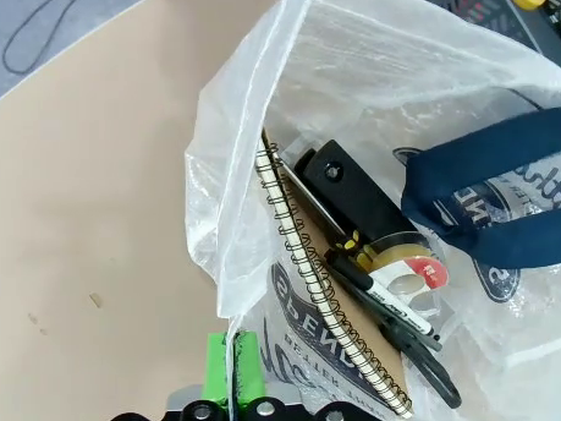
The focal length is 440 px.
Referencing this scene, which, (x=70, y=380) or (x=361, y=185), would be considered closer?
(x=361, y=185)

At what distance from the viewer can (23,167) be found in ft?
1.031

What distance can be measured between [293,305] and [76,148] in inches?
8.97

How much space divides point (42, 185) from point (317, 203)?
0.716ft

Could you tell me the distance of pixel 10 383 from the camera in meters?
0.309

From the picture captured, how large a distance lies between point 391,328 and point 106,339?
0.221 meters

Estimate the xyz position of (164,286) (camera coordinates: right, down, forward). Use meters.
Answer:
(-0.092, 0.060, 0.338)

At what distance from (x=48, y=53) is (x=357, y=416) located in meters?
1.312

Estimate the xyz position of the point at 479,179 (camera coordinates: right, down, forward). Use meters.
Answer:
(0.109, -0.018, 0.226)

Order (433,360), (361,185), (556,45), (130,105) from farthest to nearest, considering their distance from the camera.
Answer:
(556,45), (130,105), (433,360), (361,185)

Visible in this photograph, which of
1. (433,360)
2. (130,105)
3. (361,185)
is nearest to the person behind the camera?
(361,185)

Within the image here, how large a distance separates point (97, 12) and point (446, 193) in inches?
47.99

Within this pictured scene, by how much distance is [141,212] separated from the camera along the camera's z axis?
33.4 cm

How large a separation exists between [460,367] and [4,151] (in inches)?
15.90

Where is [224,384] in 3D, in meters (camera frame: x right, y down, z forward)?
(-0.015, 0.048, 0.115)

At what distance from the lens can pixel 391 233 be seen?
27.3 cm

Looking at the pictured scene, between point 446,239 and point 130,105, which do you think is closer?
point 446,239

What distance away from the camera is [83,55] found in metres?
0.324

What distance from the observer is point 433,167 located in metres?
0.245

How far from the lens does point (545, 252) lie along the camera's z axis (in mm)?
227

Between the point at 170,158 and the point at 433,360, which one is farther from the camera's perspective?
the point at 170,158

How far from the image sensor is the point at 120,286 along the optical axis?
0.330 m

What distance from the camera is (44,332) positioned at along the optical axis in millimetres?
317
